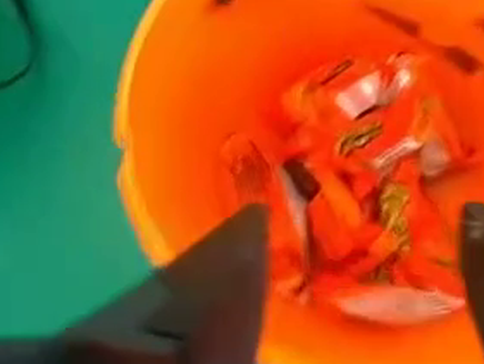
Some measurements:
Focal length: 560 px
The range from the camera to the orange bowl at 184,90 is 221 mm.
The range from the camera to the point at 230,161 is 261 mm.
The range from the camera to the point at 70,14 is 350 mm.
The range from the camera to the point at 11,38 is 351 mm.
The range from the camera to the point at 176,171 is 211 mm.
